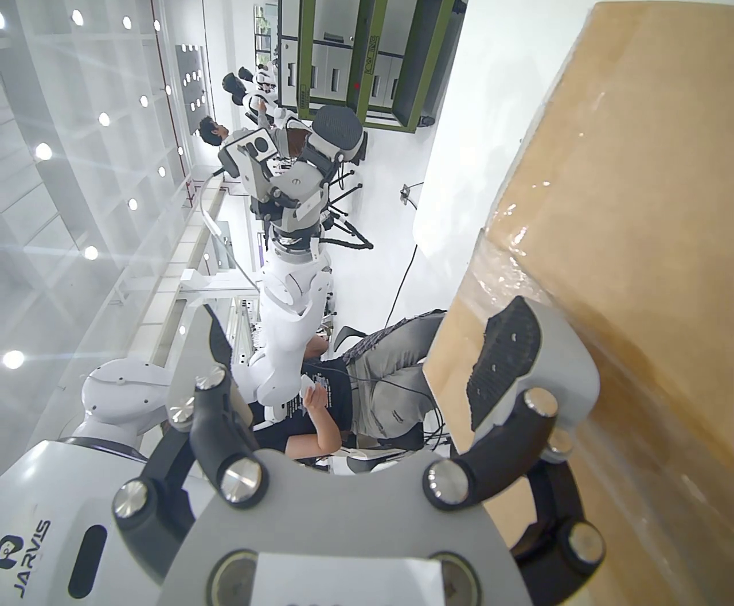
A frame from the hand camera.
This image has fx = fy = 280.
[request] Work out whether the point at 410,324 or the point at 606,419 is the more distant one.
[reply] The point at 410,324.
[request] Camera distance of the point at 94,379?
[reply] 419 mm.
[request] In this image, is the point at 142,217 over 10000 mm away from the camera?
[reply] No.
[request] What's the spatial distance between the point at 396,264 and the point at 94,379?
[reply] 1946 mm.
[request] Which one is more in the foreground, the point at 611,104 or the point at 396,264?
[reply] The point at 611,104.
